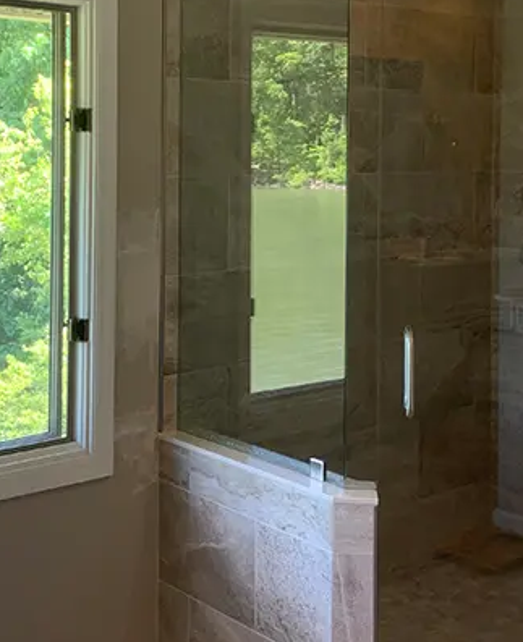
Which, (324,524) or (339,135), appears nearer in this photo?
(324,524)

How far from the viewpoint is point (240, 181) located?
356 cm

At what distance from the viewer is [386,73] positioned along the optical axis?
3.83 m

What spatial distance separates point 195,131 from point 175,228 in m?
0.31

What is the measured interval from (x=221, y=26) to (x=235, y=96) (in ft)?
0.73

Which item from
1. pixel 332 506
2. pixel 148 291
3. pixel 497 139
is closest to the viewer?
pixel 332 506

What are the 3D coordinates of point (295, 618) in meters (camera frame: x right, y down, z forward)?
(0.09, 0.81, 3.13)

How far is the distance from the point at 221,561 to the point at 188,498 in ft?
0.75

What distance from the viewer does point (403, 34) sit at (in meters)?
3.86

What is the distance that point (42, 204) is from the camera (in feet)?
10.9

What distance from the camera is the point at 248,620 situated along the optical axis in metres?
3.31

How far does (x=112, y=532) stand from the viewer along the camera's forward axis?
11.6 ft

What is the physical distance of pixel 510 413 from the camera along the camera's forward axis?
4376mm

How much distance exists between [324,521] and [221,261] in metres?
0.99

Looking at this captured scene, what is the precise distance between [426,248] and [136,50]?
129 centimetres

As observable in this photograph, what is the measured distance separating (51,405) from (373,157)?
1.33 m

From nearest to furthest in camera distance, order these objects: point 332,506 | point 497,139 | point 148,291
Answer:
point 332,506
point 148,291
point 497,139

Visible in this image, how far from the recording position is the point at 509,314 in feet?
14.2

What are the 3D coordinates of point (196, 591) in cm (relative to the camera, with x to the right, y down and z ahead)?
(-20, 82, 351)

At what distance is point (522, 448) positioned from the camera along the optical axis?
435 cm

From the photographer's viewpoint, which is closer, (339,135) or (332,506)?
(332,506)

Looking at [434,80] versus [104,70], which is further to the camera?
[434,80]

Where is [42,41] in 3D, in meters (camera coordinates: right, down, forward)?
(-0.64, -0.82, 3.26)
